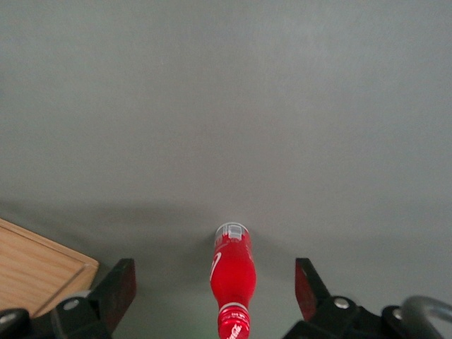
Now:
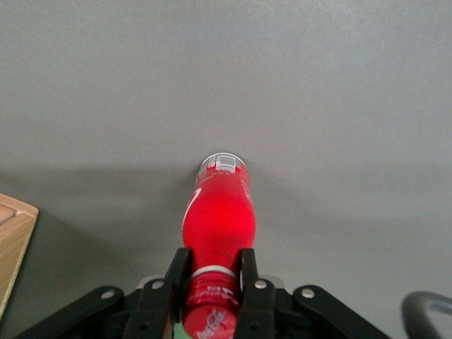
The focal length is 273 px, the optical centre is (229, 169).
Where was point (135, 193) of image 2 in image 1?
[168, 249]
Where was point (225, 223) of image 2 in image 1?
[232, 275]
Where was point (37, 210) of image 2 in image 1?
[97, 262]
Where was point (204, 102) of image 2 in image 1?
[218, 187]
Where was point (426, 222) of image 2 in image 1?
[388, 270]
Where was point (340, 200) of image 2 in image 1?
[318, 254]
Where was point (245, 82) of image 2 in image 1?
[245, 174]
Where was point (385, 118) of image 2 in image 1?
[346, 194]
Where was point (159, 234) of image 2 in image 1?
[184, 281]
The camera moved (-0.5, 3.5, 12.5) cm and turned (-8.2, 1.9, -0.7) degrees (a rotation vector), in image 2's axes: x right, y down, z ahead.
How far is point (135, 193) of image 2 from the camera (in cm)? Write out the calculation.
Match in image 1: (168, 249)
Lens distortion: small
With the camera's turn undone = (168, 249) rotated by (8.2, -1.9, 0.7) degrees = (160, 208)
Shift in x = 160 − 135 = 25 px
Pixels from centre = 160 − 229 = -69 px
Depth = (focal length × move right − pixels from centre × move ahead) ÷ shift = (273 × (-0.5) − (-69) × 12.5) ÷ 25 = (-136.5 − (-862.5)) ÷ 25 = 726 ÷ 25 = 29.0 cm
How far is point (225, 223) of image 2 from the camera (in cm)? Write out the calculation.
Match in image 1: (232, 275)
Lens distortion: small
With the camera's turn undone = (232, 275) rotated by (8.2, -1.9, 0.7) degrees = (222, 232)
Shift in y = 232 − 223 = 9 px, too small to triangulate
Depth ≈ 16.0 cm
